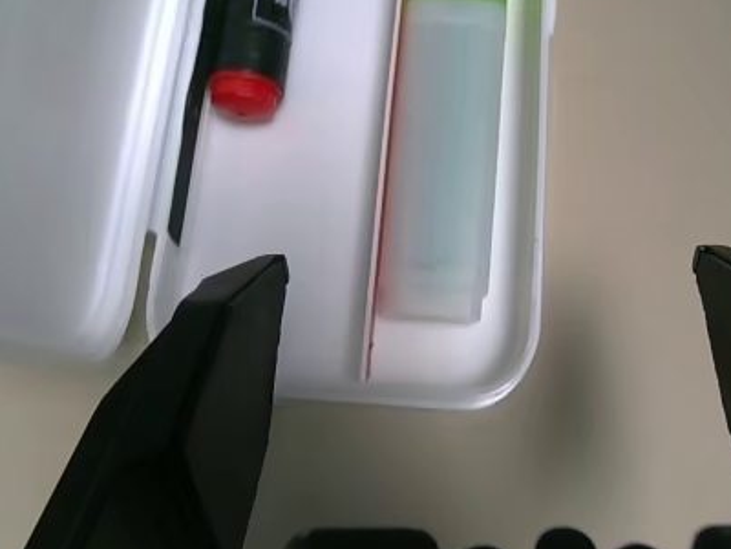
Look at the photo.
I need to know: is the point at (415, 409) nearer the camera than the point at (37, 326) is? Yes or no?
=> no
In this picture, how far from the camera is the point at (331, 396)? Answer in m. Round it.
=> 0.16 m, roughly.
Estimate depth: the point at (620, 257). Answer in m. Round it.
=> Looks like 0.17 m.
